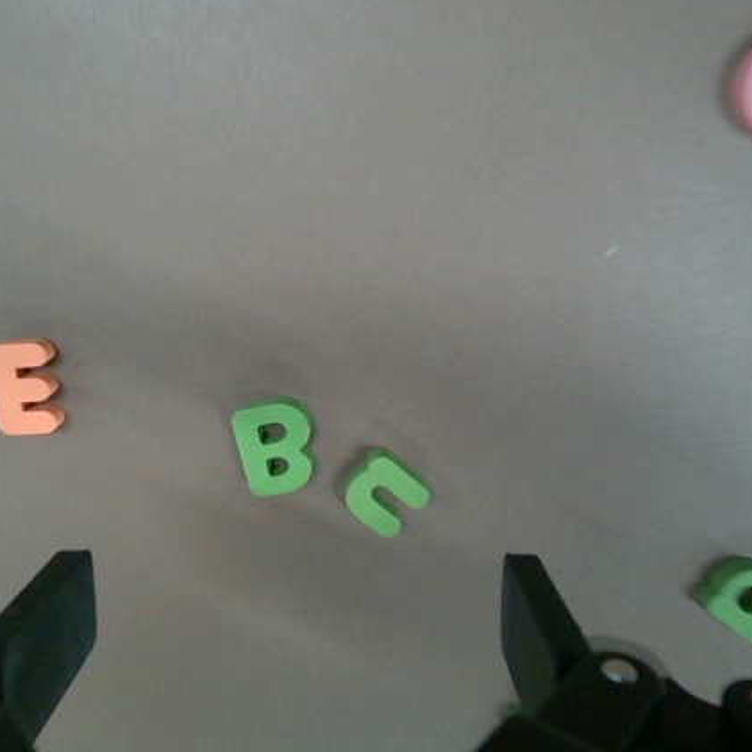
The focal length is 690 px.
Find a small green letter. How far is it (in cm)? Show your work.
Pixel: (363, 490)
Edges: (362, 523), (406, 468)
Size in the image = √((406 − 362)² + (523 − 468)²) = 70 px
Real size ≈ 2.5 cm
Depth = focal length × real size ÷ size in the image = 690 × 2.5 ÷ 70 = 24.6 cm
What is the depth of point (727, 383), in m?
0.232
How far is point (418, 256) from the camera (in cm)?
22.4
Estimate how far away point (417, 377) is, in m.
0.234
